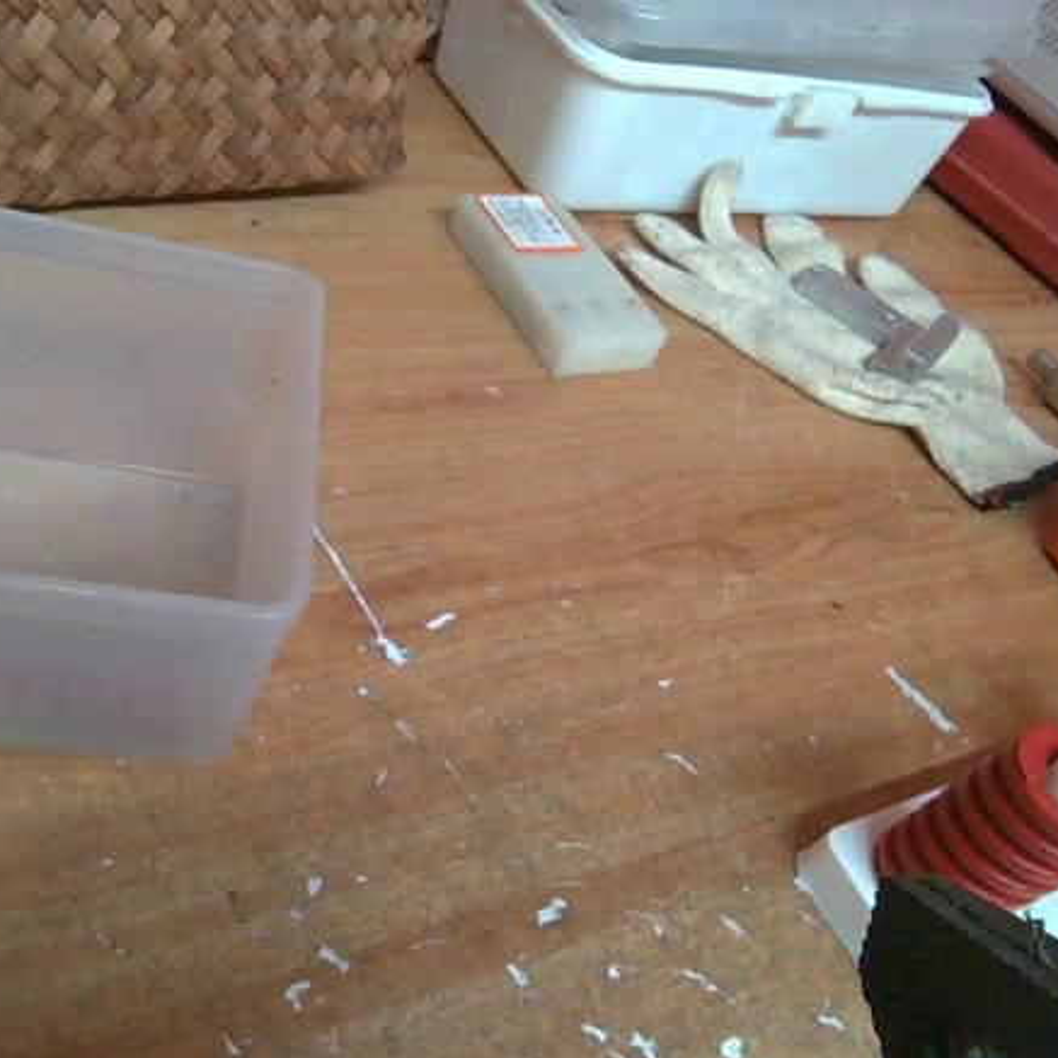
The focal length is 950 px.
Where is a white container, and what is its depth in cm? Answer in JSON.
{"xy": [599, 131], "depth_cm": 40.4}
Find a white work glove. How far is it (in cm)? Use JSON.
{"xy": [722, 284], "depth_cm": 42.3}
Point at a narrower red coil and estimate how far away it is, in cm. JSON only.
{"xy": [993, 834], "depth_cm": 20.1}
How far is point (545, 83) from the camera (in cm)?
40.7
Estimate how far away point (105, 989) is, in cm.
18.7
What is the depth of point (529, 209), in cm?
39.5
